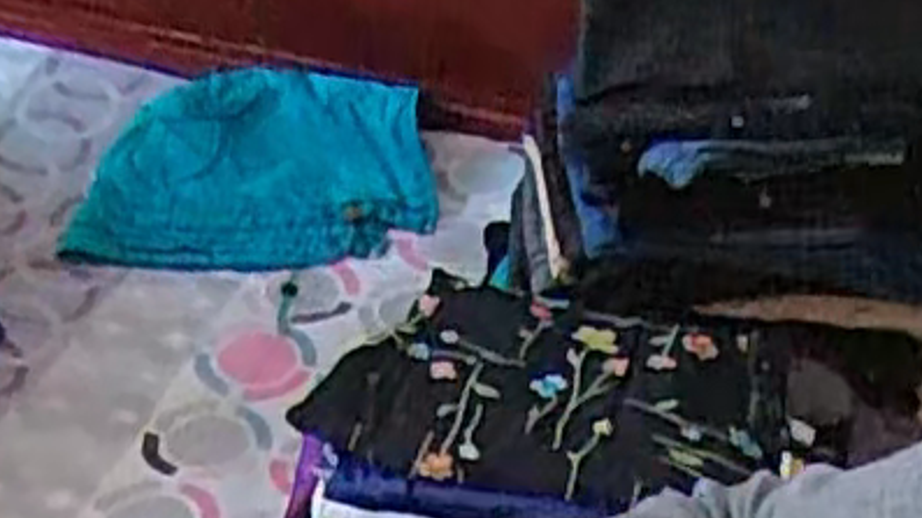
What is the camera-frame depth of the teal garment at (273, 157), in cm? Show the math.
Edges: (74, 209), (440, 209)
True size across the line of sight ≈ 36.6 cm
Size in the image = 440 − 74 = 366 px
Focal length ≈ 1420 px
Distance from the camera = focal length × true size / size in the image = 1420 × 36.6 / 366 = 142.0 cm
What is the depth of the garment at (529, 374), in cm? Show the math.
Edges: (336, 360), (841, 455)
True size across the line of sight ≈ 31.4 cm
Size in the image = √((841 − 336)² + (455 − 360)²) = 514 px
Distance from the camera = focal length × true size / size in the image = 1420 × 31.4 / 514 = 86.7 cm
